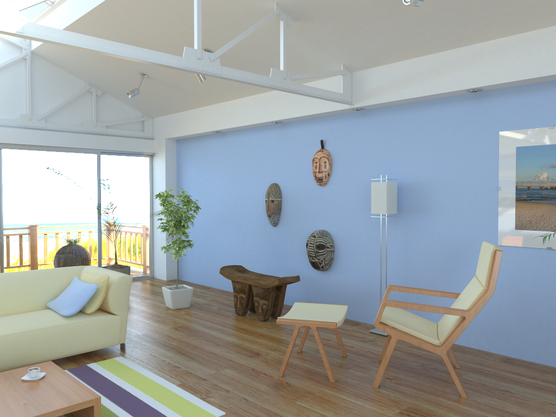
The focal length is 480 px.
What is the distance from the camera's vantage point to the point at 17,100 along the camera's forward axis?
20.8 feet

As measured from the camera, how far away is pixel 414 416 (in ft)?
9.47

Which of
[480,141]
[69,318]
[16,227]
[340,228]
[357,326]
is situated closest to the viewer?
[69,318]

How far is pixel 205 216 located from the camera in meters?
7.03

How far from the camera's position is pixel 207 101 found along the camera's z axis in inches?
254

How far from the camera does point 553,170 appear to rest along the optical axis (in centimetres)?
369

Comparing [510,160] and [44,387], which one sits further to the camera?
[510,160]

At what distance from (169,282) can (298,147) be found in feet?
10.3

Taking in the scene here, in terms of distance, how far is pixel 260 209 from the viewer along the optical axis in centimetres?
616

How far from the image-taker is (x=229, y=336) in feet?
14.9

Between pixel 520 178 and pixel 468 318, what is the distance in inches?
54.7

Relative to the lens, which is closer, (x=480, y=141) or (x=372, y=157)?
(x=480, y=141)

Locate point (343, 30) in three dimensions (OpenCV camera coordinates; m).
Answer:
(0.57, -1.55, 4.19)

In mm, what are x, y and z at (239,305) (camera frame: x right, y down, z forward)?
(-428, 1067, 5303)

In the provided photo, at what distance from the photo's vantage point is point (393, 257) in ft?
15.5

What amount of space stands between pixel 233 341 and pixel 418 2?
314 cm

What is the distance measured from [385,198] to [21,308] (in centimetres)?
334

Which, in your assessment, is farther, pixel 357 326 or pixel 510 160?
pixel 357 326

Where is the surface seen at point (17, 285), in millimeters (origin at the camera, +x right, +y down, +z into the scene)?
(-2233, 664, 4130)

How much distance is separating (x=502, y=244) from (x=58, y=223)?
5625 millimetres

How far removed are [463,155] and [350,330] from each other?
6.44ft

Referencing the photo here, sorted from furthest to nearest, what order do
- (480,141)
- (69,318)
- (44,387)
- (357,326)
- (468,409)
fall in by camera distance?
(357,326)
(480,141)
(69,318)
(468,409)
(44,387)

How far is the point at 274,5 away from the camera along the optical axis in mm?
4109
